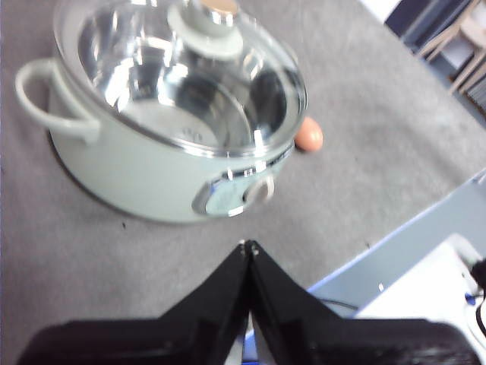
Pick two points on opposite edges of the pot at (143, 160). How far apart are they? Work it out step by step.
True size ≈ 24.3 cm
Edges: (25, 111), (304, 111)
Apparent size = 304 - 25 = 279 px
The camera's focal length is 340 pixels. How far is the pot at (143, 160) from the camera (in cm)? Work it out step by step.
Distance from the camera = focal length · true size / apparent size = 340 · 24.3 / 279 = 29.6 cm
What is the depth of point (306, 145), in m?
0.522
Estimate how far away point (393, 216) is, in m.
0.543
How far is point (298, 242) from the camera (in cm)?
43.5
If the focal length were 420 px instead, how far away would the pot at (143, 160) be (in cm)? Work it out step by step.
Distance from the camera = focal length · true size / apparent size = 420 · 24.3 / 279 = 36.6 cm
